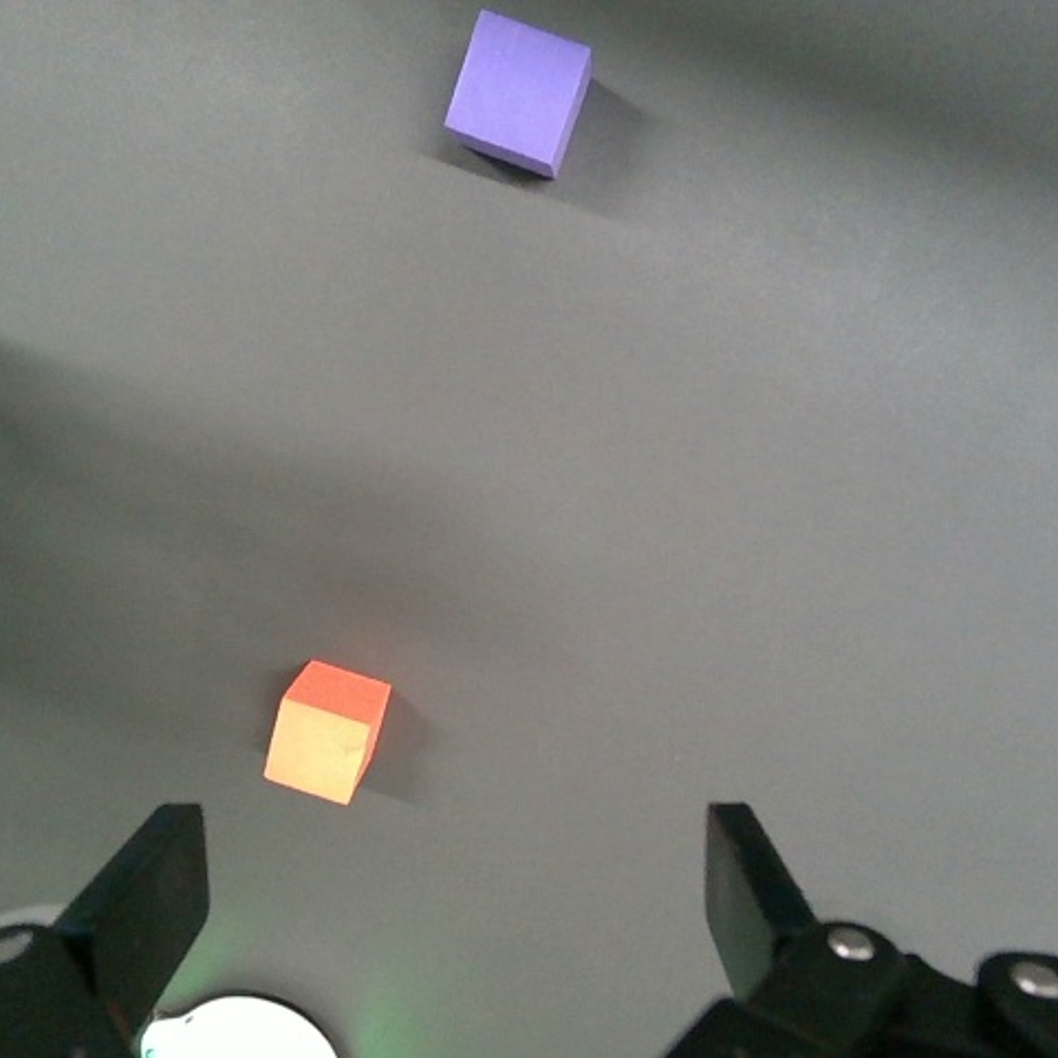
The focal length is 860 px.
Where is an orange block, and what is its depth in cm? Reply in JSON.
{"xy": [336, 706], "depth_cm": 55.9}
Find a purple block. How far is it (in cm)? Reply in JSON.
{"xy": [521, 87], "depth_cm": 44.6}
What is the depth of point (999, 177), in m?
0.482
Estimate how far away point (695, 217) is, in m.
0.505
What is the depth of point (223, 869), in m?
0.658
